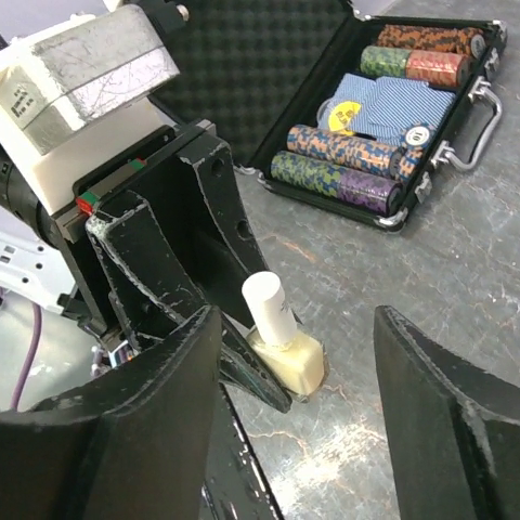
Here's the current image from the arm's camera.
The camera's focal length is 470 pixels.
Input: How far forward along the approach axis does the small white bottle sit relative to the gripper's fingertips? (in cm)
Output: ~1.7 cm
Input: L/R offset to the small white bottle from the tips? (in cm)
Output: left 0.4 cm
